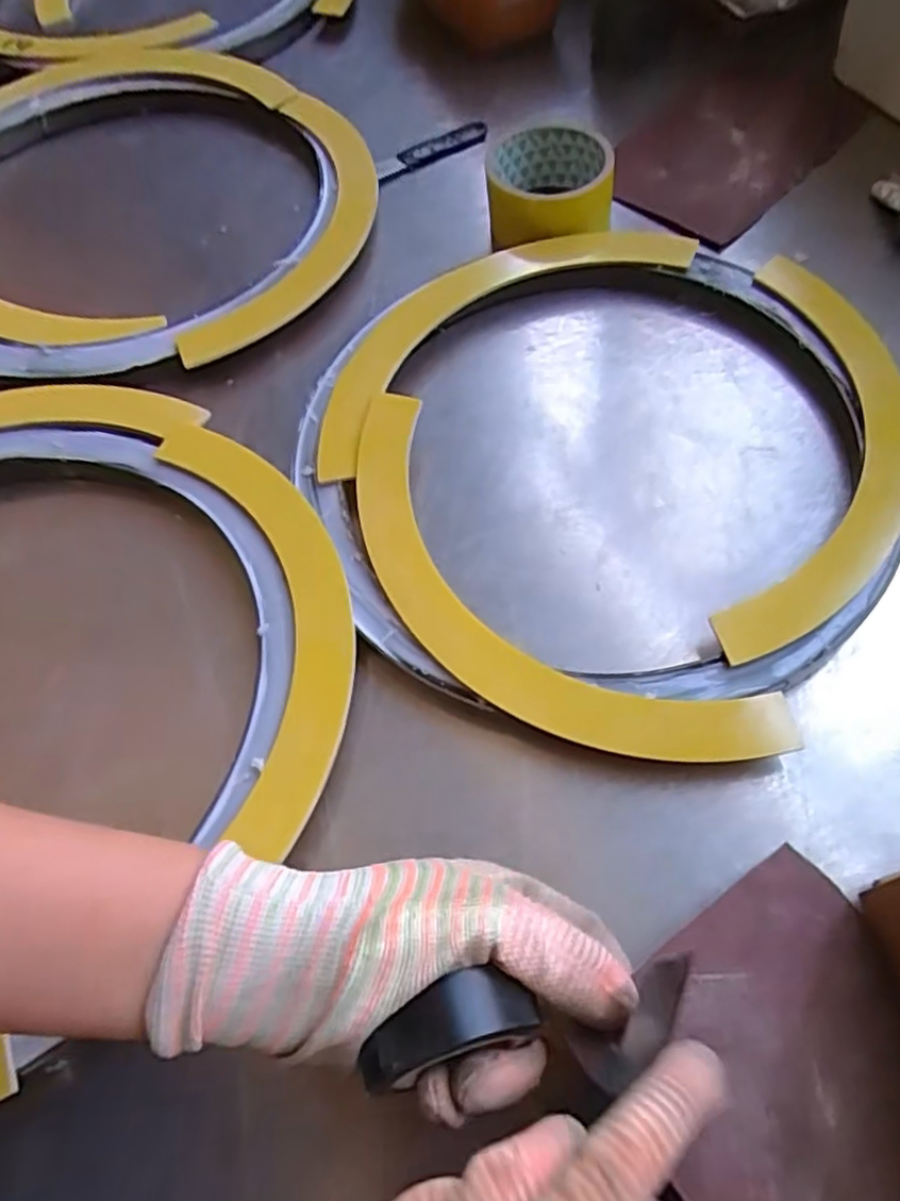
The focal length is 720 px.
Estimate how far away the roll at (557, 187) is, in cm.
49.9
